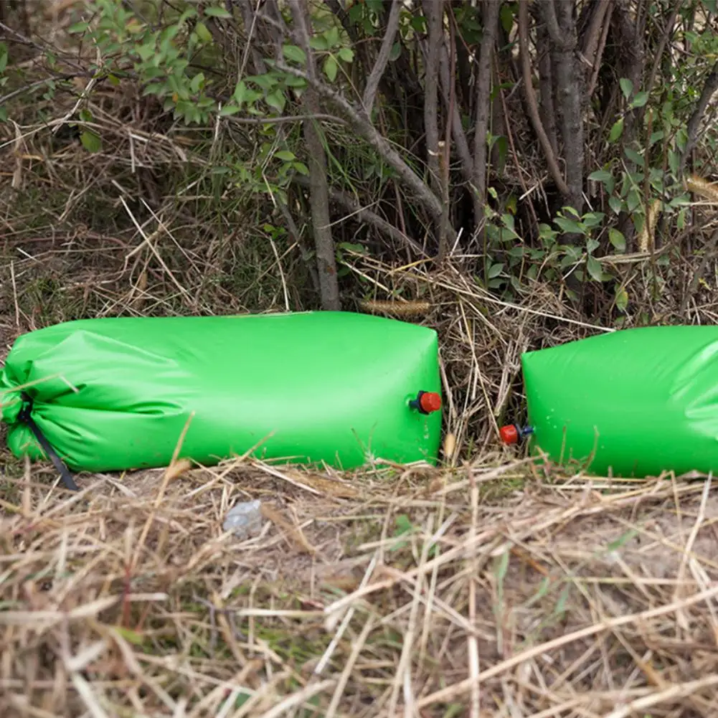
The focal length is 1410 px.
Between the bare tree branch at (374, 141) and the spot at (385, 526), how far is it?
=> Just about 0.73 m.
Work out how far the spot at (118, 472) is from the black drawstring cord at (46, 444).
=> Approximately 0.12 m.
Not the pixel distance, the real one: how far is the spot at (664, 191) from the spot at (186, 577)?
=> Approximately 1.18 m.
